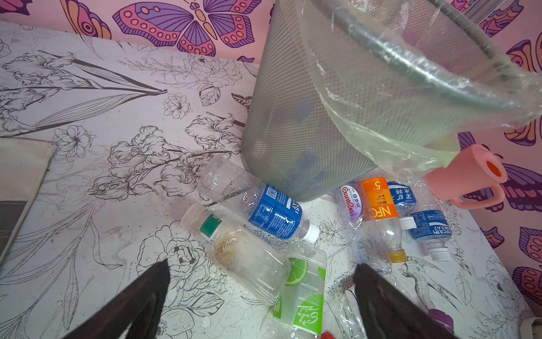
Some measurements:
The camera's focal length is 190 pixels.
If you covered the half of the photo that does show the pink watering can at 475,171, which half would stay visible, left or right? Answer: left
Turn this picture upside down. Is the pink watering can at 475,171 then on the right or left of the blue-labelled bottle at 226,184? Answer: left
